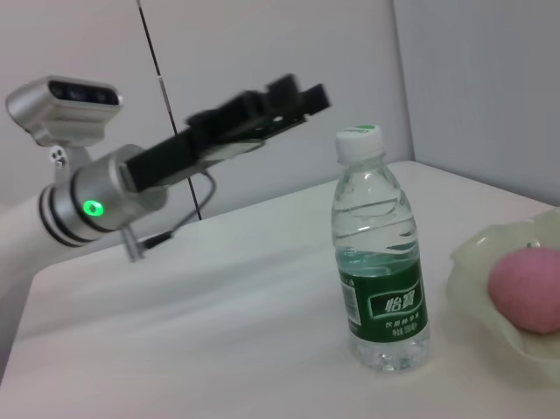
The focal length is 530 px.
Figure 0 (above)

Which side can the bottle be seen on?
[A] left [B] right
B
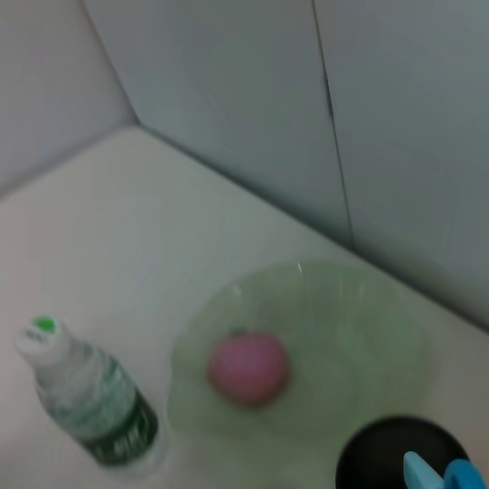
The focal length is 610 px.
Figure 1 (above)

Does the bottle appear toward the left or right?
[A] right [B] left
B
